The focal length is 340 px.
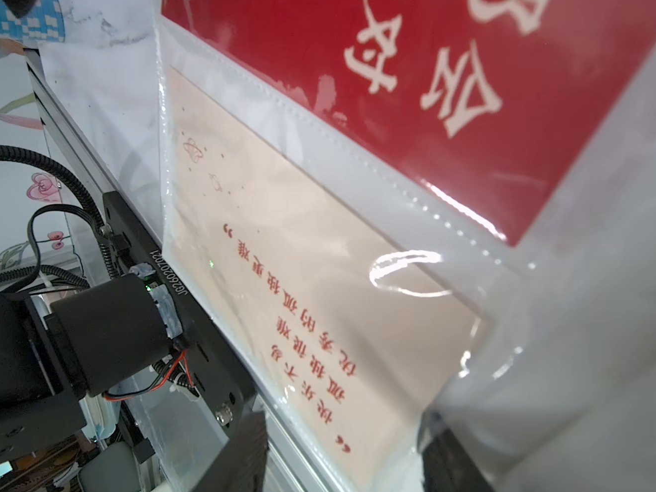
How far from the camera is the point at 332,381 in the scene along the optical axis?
126 mm

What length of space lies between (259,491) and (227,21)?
126 millimetres

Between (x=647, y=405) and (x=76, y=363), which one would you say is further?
(x=76, y=363)

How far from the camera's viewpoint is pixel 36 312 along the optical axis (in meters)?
0.196

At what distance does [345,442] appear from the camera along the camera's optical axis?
134 millimetres

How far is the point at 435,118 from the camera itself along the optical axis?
6.5cm

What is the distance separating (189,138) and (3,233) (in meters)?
0.484

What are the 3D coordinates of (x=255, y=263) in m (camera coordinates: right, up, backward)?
(-0.030, -0.006, -0.139)

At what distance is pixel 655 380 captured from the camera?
60mm

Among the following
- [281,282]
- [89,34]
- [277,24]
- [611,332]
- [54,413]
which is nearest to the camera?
[611,332]

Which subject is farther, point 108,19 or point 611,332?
point 108,19

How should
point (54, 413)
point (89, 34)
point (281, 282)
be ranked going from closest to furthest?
point (281, 282)
point (54, 413)
point (89, 34)

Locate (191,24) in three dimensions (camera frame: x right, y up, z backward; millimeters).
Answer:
(-46, 69, -114)

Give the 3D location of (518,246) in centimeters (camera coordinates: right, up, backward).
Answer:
(3.8, 0.0, -6.4)

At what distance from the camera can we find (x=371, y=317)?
0.100 metres

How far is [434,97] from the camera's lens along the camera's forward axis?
63 millimetres

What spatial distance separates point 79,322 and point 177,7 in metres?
0.171

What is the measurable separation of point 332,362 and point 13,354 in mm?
164

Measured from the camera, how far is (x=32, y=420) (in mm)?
170

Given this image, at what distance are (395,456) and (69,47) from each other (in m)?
0.316

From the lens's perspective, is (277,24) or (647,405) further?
(277,24)

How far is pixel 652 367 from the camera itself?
0.060m

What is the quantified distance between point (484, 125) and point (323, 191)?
47 mm
